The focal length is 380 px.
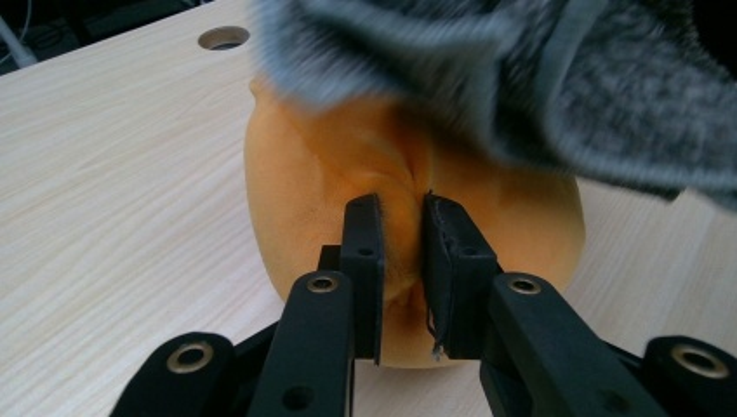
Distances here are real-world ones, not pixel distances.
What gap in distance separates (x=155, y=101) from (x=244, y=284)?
0.637 ft

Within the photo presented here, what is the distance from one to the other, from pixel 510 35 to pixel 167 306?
19.1 centimetres

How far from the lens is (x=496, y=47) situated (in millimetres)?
88

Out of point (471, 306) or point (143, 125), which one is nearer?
point (471, 306)

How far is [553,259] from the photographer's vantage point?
12.6cm

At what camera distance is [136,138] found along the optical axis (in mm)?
272

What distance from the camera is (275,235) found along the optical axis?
11.1 centimetres

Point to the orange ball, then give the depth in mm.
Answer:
(296, 190), 106 mm

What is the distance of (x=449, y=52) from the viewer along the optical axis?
9.0cm

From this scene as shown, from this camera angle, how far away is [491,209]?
120 mm

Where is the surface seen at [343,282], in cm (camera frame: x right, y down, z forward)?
(-0.4, 1.4, 7.1)

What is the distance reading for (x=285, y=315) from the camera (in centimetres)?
6.3

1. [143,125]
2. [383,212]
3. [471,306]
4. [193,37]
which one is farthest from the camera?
[193,37]

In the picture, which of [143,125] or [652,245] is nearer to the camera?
[652,245]

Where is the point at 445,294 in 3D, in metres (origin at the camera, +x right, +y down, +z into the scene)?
(0.017, 0.018, 0.079)

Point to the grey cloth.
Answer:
(522, 79)

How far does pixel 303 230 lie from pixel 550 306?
66 mm

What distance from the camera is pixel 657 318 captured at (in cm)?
18.6

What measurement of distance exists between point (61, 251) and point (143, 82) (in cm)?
17.2
